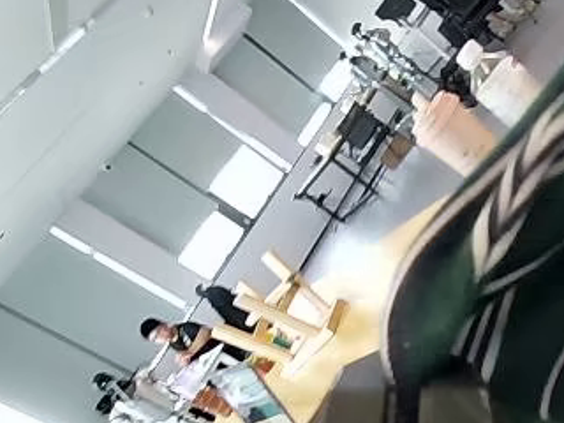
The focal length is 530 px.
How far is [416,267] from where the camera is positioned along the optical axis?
0.075 metres

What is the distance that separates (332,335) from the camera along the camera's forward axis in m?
1.000

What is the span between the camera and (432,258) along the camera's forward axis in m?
0.074

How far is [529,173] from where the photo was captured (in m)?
0.074

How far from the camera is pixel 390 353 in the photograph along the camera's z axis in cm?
6.9

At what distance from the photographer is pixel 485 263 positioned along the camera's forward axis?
7.4 cm
